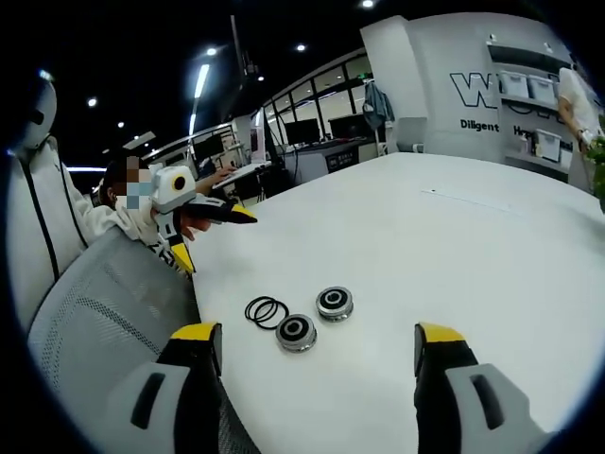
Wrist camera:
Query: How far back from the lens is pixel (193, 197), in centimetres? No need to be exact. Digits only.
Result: 28
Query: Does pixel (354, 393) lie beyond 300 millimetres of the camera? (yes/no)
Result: no
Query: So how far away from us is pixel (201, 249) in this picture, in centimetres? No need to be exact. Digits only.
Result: 46
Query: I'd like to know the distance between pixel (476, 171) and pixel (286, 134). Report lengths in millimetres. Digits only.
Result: 2483
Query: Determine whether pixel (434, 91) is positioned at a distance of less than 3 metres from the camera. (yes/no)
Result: yes
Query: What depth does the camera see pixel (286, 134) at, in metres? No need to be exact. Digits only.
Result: 2.54
